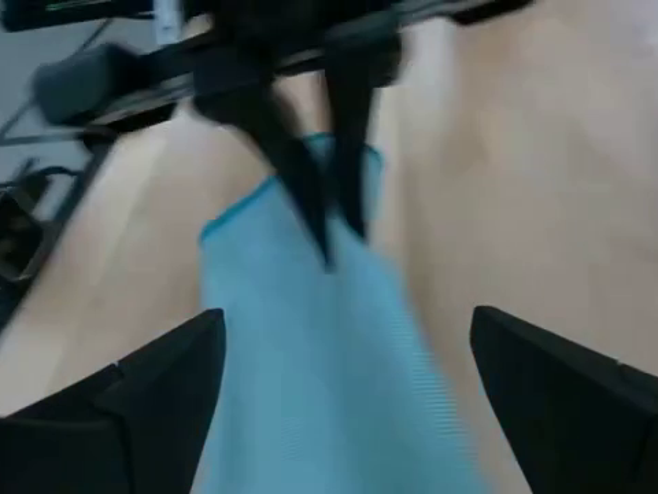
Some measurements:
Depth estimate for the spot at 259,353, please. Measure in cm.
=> Roughly 19.8 centimeters.
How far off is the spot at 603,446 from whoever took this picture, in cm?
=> Roughly 6.7 centimeters.
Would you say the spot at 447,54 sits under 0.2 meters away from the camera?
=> No.
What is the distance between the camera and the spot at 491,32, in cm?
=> Roughly 38.6 centimeters.
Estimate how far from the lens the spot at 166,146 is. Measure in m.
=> Roughly 0.337 meters.
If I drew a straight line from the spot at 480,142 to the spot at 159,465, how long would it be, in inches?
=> Roughly 10.8 inches.
